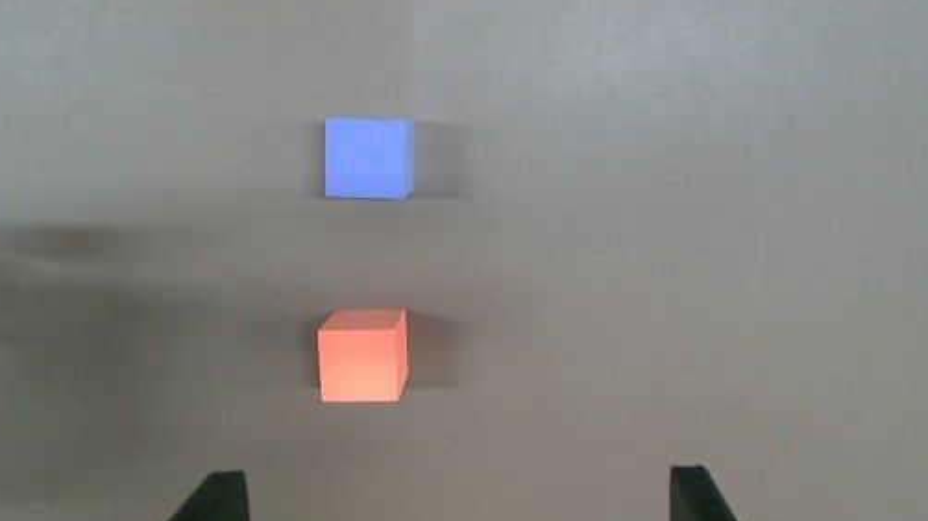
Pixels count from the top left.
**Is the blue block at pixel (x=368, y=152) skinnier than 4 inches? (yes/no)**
yes

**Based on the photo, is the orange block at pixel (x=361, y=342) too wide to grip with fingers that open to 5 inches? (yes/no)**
no

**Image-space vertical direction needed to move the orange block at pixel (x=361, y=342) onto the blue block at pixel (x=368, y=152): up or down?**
up

